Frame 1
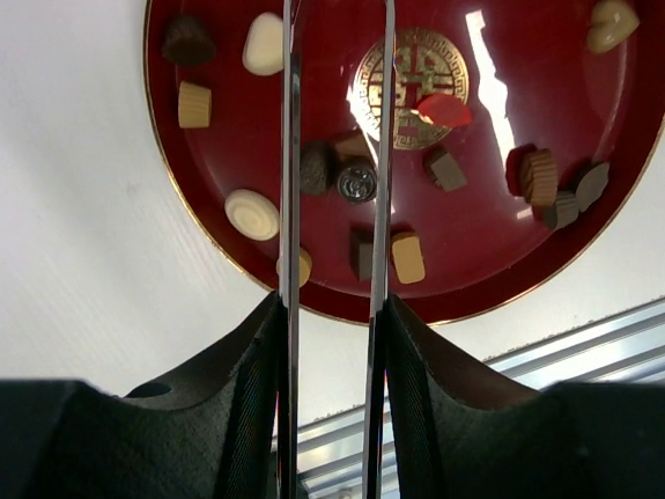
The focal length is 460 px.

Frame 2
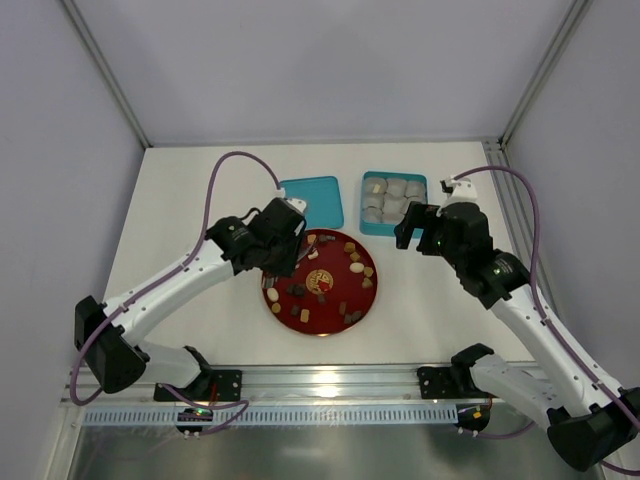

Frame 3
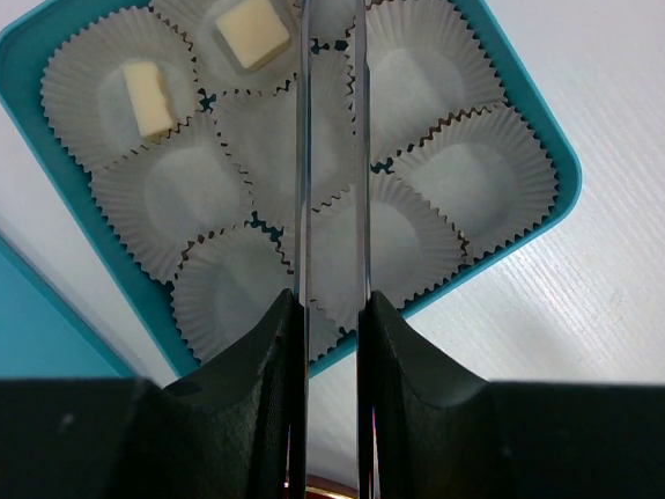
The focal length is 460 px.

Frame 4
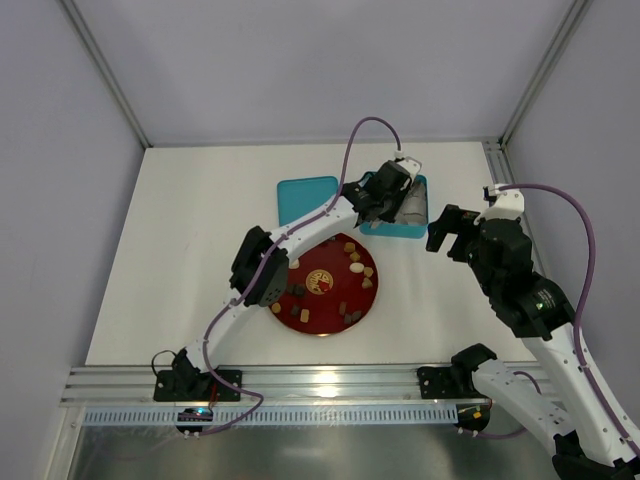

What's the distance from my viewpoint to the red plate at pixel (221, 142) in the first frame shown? 0.282 metres
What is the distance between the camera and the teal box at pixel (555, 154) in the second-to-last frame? 0.189 metres
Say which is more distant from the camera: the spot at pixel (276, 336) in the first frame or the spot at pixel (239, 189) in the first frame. The spot at pixel (239, 189) in the first frame
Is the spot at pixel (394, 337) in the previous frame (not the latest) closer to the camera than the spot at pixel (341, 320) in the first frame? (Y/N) Y
